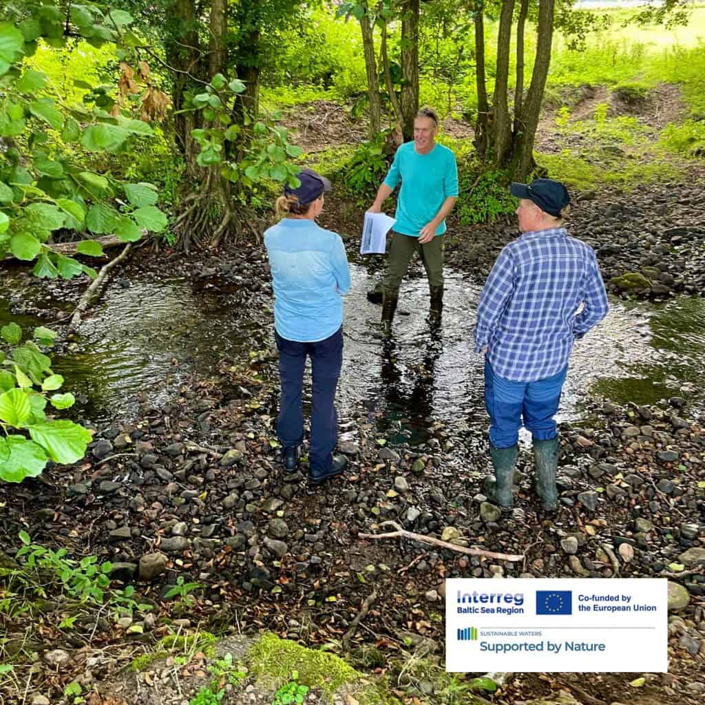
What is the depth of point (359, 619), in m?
3.149
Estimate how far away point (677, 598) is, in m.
3.246
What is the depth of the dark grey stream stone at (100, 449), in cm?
446.5
